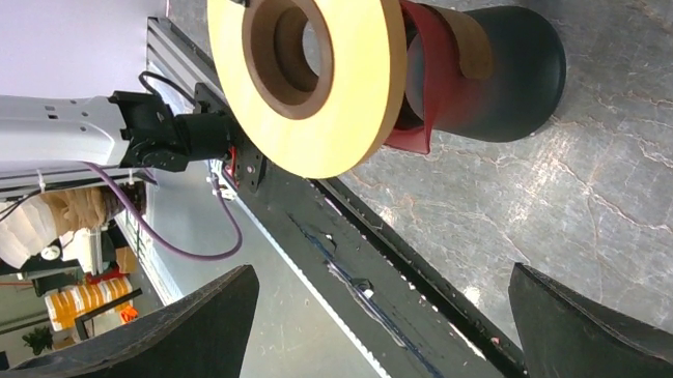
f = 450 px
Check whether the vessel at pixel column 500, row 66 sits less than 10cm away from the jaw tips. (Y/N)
N
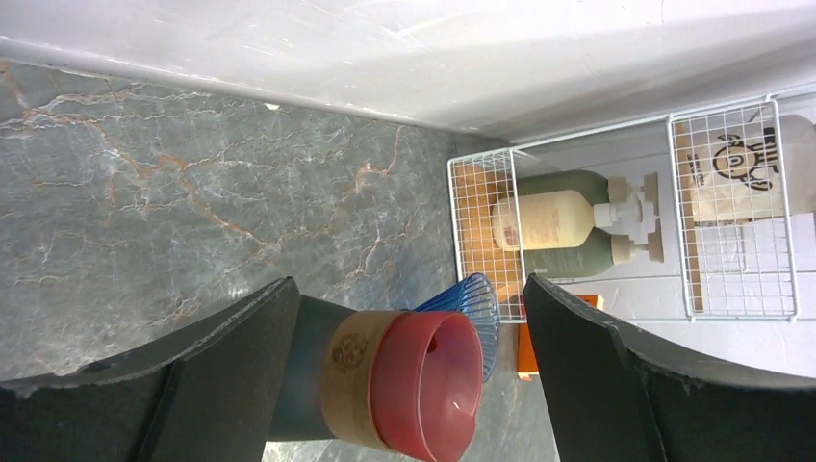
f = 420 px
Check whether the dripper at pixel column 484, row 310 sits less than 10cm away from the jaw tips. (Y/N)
N
